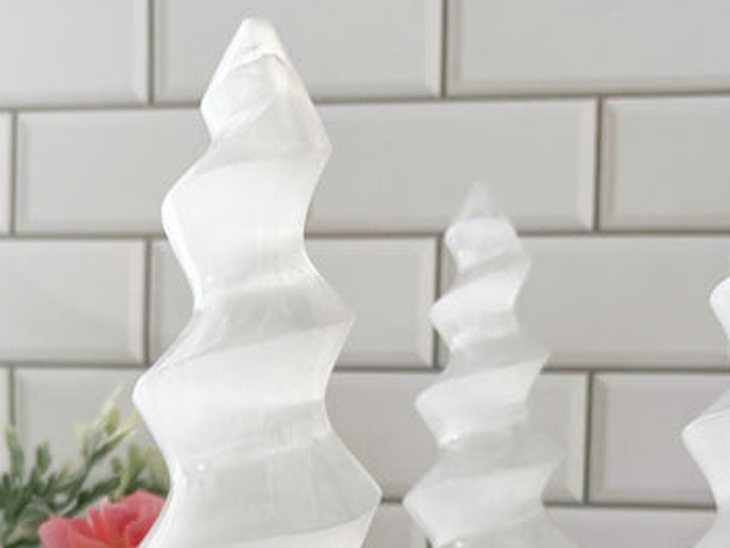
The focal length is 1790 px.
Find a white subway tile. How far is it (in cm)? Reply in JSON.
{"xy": [358, 282], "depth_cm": 88.7}
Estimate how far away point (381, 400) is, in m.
0.891
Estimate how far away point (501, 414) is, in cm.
75.1
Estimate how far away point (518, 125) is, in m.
0.869
